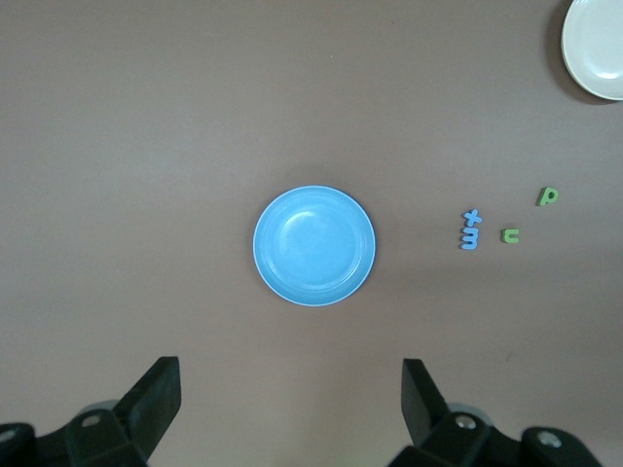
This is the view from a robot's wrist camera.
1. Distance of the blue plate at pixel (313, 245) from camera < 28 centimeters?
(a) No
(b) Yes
(a)
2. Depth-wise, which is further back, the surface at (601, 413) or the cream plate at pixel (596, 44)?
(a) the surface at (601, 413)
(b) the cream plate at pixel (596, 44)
(a)
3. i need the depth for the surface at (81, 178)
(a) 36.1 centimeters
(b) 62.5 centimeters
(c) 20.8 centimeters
(b)
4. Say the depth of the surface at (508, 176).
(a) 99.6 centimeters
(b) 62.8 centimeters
(b)
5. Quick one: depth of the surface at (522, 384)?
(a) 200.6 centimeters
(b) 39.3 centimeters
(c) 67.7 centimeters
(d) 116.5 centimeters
(c)
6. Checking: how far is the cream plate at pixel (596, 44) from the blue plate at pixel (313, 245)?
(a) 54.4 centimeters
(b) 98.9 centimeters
(a)
